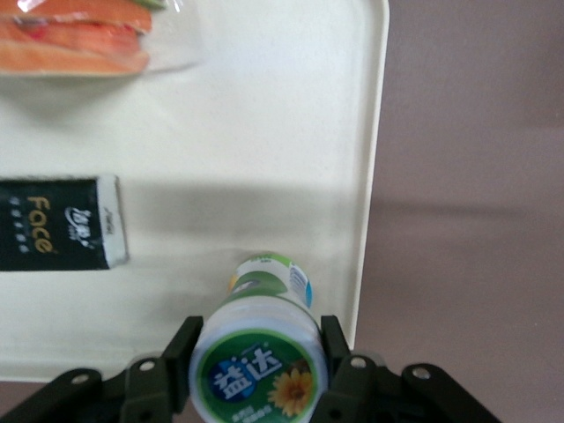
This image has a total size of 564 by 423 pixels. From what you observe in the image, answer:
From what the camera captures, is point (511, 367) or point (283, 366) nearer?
point (283, 366)

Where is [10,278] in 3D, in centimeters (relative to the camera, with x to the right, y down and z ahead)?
(-18.5, 4.5, 22.5)

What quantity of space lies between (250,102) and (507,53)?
15.3 cm

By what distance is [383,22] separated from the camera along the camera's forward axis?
0.623ft

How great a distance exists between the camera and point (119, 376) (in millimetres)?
105

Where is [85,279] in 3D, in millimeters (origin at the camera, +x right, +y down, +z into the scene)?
(-134, 45, 226)

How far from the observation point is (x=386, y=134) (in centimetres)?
20.7

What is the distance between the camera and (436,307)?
23.3 cm

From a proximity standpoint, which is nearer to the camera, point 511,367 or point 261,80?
point 261,80

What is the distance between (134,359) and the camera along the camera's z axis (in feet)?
0.782

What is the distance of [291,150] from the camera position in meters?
0.207

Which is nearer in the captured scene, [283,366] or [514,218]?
[283,366]

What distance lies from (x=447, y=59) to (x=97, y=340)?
292 mm

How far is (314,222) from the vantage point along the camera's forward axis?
21.7cm

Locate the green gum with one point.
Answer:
(258,364)

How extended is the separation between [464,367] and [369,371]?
19.0 cm

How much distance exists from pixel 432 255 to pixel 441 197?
0.039m

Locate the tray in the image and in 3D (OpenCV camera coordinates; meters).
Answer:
(264, 132), at (-0.013, -0.048, 0.205)

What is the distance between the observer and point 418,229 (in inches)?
8.68
